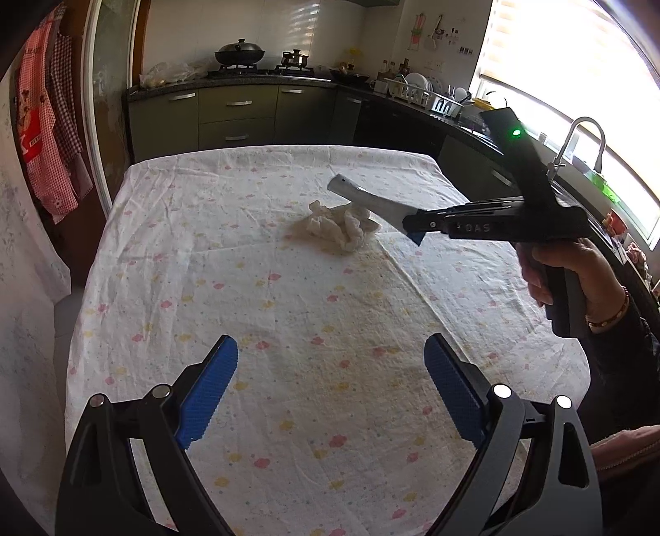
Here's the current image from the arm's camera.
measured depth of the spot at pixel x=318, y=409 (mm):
148
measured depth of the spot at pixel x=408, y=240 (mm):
294
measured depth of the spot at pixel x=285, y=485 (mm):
109
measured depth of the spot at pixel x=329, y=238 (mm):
259
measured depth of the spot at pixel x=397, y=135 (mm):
1078
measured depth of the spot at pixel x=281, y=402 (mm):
147
